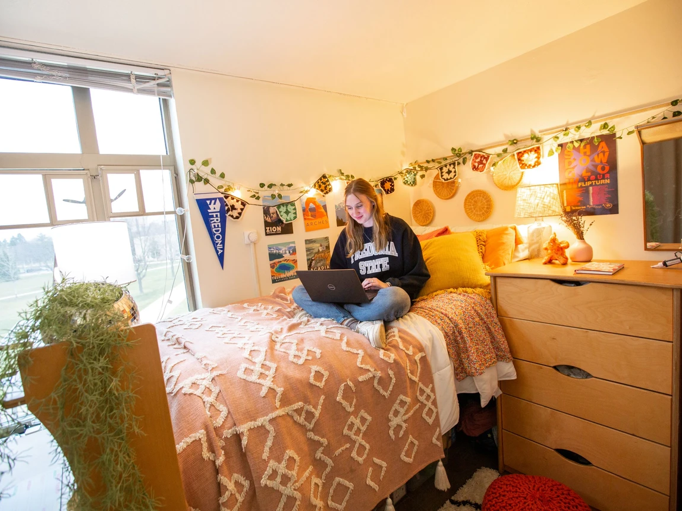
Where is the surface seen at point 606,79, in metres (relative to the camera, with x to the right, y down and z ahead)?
(1.54, -1.02, 1.99)

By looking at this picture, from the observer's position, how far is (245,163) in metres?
2.39

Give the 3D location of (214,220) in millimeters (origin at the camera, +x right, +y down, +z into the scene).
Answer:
(-835, -233, 2254)

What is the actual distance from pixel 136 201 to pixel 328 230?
1.36 metres

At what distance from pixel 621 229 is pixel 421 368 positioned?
156 cm

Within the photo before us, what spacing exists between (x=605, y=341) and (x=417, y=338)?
75cm

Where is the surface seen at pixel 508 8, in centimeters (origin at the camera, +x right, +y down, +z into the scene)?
(88, -129, 179)

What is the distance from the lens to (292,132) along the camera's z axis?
259 cm

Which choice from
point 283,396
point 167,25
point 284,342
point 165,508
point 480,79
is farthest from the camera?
point 480,79

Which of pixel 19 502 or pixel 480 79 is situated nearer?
pixel 19 502

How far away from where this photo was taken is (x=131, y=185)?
2151mm

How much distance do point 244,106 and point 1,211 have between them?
150 centimetres

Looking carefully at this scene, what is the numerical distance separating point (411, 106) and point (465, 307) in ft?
7.20

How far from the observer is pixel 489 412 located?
1821 mm

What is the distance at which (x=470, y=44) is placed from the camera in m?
2.15

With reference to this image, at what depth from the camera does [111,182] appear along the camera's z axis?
208 cm

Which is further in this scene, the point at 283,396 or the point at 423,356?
the point at 423,356

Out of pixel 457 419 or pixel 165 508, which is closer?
pixel 165 508

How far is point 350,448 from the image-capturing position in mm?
1191

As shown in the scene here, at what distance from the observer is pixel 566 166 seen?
217 centimetres

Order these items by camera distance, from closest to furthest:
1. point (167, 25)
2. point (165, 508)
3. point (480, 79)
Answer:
point (165, 508) → point (167, 25) → point (480, 79)

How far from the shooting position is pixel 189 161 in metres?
2.15

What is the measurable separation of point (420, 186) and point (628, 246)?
5.24ft
